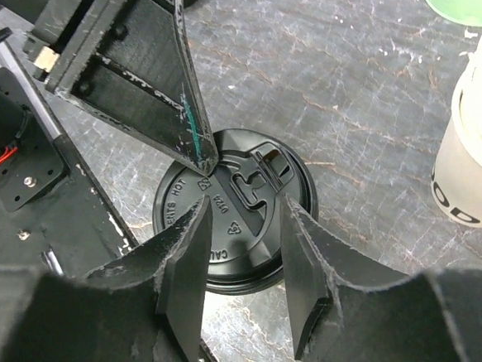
the black lid located at column 261, row 171 separation from fingertips (mm) = 39
